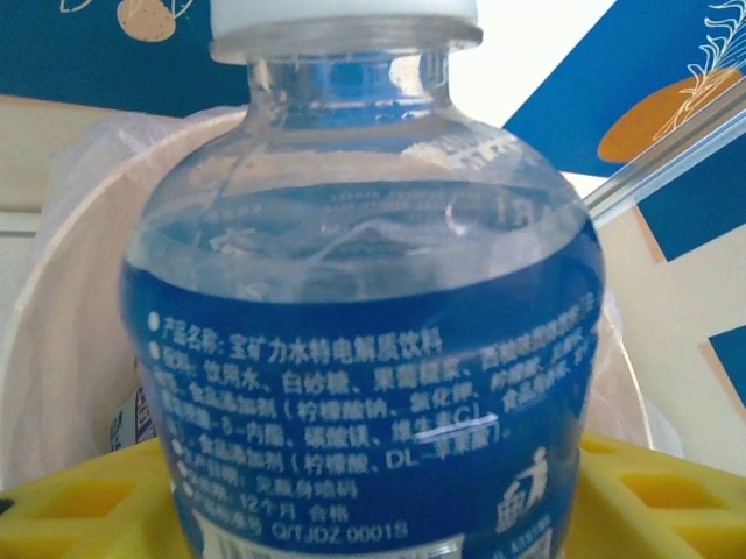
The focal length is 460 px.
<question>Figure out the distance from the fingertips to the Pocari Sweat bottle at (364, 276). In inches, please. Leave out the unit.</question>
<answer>2.1</answer>
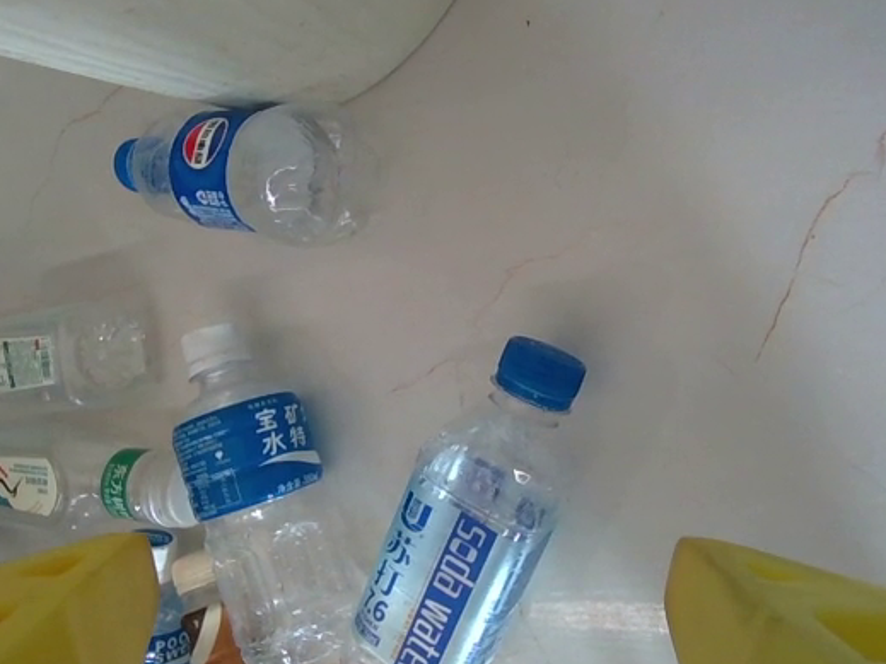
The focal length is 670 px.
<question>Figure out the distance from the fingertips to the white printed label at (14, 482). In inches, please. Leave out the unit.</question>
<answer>14.1</answer>
